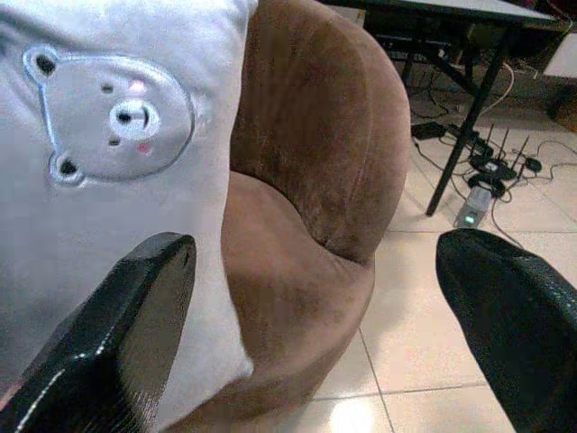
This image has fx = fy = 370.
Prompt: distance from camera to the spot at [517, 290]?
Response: Approximately 0.07 m

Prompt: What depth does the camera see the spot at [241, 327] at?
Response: Approximately 0.53 m

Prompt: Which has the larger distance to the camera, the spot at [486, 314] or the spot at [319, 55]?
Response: The spot at [319, 55]

